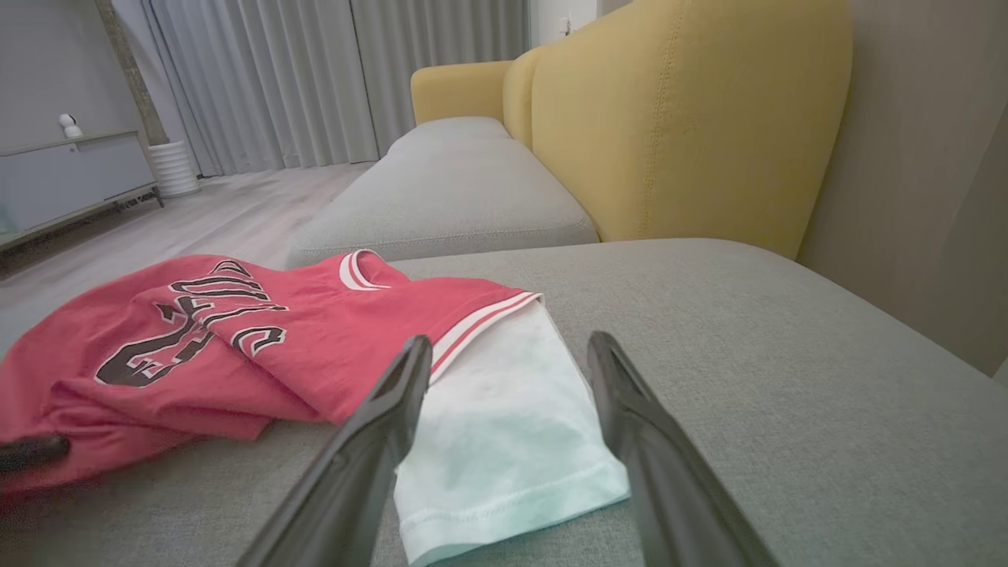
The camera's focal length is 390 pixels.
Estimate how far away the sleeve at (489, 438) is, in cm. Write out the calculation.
Real size ≈ 11.4 cm
Edge pixels: (450, 330), (523, 533)
Size in the image = √((523 − 450)² + (533 − 330)²) = 216 px
Depth = focal length × real size / size in the image = 390 × 11.4 / 216 = 20.6 cm
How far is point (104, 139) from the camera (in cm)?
215.4
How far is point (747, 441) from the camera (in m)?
0.210
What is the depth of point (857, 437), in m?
0.208
